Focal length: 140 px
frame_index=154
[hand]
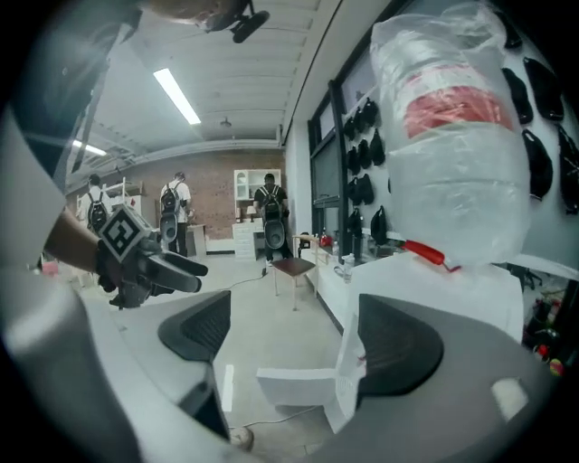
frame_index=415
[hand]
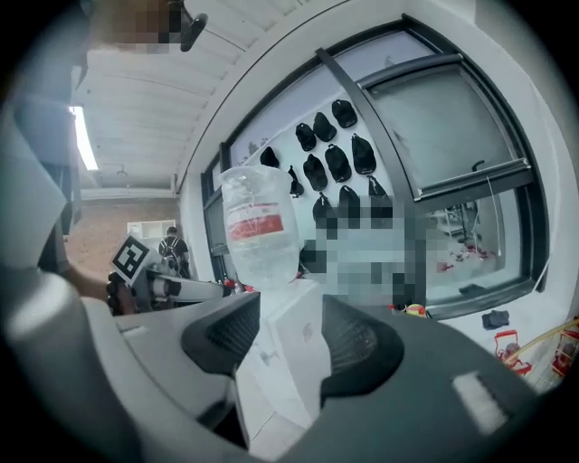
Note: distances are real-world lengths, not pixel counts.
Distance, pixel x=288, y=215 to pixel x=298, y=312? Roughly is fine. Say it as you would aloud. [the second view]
Three hundred twenty-six millimetres
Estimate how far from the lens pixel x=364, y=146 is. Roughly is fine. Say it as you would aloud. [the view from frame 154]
One thousand five millimetres
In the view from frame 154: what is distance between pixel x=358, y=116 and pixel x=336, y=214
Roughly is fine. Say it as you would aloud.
One thousand one hundred ninety-nine millimetres
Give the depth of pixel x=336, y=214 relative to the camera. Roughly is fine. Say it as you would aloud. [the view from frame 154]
One thousand eight hundred twenty-seven millimetres
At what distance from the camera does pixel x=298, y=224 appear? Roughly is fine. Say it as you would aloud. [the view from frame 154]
Two thousand two hundred sixty-five millimetres
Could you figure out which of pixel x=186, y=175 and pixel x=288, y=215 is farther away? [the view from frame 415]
Pixel x=186, y=175
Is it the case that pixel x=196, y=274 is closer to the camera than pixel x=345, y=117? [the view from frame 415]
No
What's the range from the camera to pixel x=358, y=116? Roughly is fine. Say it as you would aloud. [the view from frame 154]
Nine hundred sixty-three millimetres
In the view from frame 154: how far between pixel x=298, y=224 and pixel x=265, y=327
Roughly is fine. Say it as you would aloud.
One thousand five hundred eighty-seven millimetres
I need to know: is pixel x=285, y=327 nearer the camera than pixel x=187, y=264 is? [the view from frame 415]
Yes
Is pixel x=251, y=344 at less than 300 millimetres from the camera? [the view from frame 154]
No
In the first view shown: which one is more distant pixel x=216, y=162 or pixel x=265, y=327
Pixel x=216, y=162
